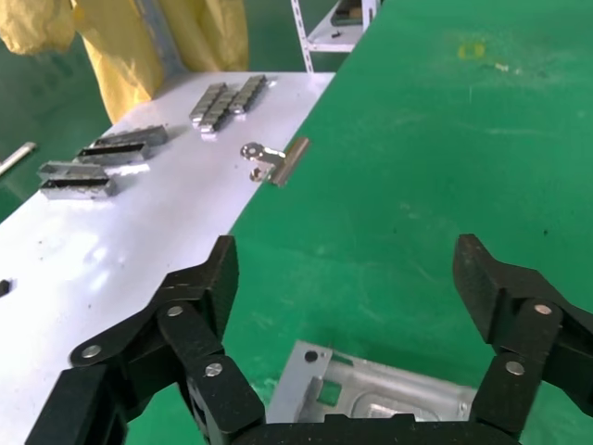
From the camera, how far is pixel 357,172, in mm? That's 400 mm.
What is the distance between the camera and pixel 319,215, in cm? Maybe 37.1 cm.
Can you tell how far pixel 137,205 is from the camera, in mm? It's about 648 mm away.
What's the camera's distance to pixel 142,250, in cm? It's 57.4 cm away.
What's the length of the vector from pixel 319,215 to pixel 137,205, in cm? About 38.8 cm apart.
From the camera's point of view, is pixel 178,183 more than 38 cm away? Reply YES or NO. YES
